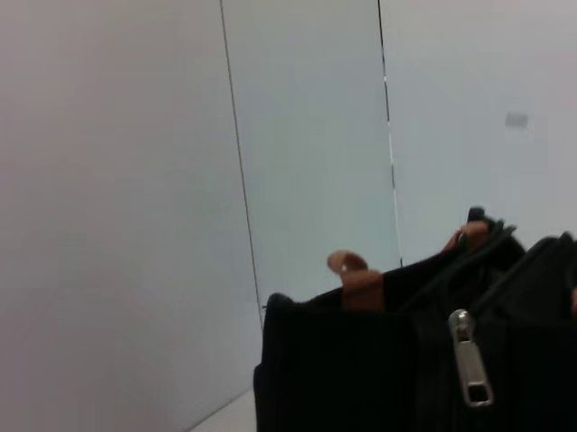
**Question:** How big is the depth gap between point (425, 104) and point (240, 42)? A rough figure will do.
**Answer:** About 29 cm

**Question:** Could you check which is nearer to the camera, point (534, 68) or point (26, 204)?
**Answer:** Point (26, 204)

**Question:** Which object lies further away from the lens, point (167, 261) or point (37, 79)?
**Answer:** Point (167, 261)

